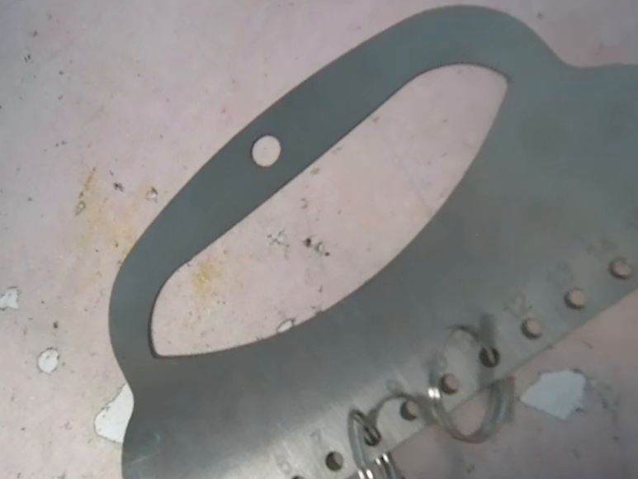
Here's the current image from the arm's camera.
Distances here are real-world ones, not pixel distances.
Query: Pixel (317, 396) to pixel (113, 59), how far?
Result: 11.0 centimetres
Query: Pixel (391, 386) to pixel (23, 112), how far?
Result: 13.4 centimetres
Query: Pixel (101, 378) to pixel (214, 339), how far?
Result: 3.4 centimetres
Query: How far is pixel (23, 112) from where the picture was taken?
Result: 16.9 centimetres
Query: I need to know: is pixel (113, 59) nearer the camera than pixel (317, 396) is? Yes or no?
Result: no
